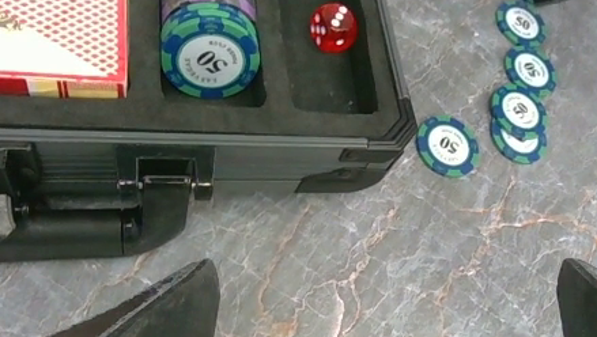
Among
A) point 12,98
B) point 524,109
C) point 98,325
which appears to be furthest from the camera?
point 524,109

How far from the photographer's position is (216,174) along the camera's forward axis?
25.8cm

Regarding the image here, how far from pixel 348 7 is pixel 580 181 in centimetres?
18.4

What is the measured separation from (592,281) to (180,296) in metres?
0.09

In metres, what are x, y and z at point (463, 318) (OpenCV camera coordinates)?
(0.086, 0.079, 0.296)

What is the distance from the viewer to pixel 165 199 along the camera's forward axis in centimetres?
23.7

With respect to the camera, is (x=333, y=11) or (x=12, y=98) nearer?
(x=12, y=98)

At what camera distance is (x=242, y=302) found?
278 millimetres

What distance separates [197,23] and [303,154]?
66 millimetres

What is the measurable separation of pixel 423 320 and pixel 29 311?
177mm

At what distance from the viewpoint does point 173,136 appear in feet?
0.76

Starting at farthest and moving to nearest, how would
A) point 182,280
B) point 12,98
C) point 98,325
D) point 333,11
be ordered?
point 333,11, point 12,98, point 182,280, point 98,325

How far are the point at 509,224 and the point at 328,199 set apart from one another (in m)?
0.11

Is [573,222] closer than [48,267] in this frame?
No

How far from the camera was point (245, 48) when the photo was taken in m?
0.26

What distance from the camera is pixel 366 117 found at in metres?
0.26

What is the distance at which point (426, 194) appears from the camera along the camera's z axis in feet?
1.06

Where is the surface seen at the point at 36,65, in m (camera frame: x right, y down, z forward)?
(-0.091, -0.036, 0.226)

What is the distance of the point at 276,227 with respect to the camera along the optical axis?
0.974 feet

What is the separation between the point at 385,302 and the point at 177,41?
0.510 feet

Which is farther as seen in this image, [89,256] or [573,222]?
[573,222]

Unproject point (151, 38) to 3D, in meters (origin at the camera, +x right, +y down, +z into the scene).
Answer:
(-0.058, -0.052, 0.253)

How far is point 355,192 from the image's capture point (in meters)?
0.32
